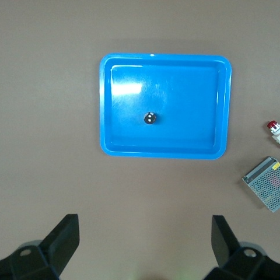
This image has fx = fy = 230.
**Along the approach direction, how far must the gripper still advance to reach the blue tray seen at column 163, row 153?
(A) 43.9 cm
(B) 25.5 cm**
(A) 43.9 cm

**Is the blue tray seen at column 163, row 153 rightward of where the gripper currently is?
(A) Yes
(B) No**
(A) Yes

